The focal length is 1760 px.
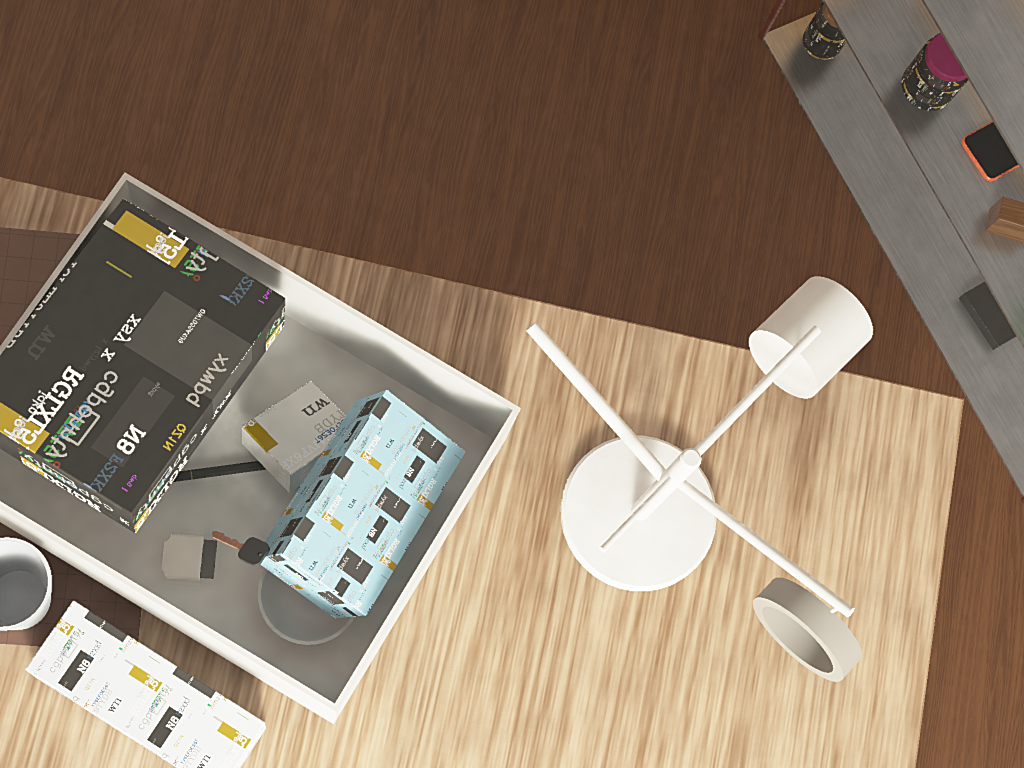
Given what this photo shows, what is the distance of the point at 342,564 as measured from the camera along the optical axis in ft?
4.823

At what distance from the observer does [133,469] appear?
1.425 meters

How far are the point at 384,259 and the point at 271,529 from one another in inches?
43.23

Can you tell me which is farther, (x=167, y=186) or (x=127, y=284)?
(x=167, y=186)

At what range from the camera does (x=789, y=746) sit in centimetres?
158.9

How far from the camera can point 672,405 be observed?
1.662m

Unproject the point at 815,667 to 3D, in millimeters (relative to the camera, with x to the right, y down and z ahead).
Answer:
(255, 238, 1479)

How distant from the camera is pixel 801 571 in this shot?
141.0 cm

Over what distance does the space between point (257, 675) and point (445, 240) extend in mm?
1224

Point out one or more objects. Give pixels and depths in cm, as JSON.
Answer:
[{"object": "mug", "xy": [825, 349], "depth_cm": 152.2}]

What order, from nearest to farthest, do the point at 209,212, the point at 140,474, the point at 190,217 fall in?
the point at 140,474, the point at 190,217, the point at 209,212

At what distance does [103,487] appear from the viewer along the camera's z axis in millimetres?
1417

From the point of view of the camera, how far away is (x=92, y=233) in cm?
152.4

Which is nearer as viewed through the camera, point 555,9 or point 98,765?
point 98,765

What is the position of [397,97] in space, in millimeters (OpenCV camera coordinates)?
(-176, -439, 2704)

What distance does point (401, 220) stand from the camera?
8.701 ft

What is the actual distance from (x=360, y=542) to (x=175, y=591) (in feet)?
0.632

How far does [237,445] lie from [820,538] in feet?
1.789
